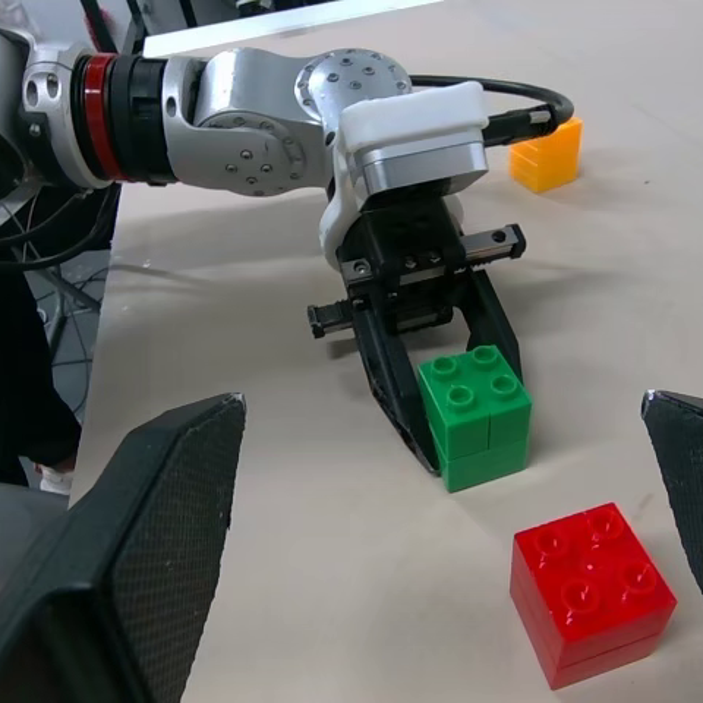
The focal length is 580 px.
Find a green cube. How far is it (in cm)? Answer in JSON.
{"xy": [472, 410], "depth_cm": 19.5}
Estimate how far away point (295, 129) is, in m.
0.252
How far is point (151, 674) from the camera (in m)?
0.063
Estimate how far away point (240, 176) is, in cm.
26.8
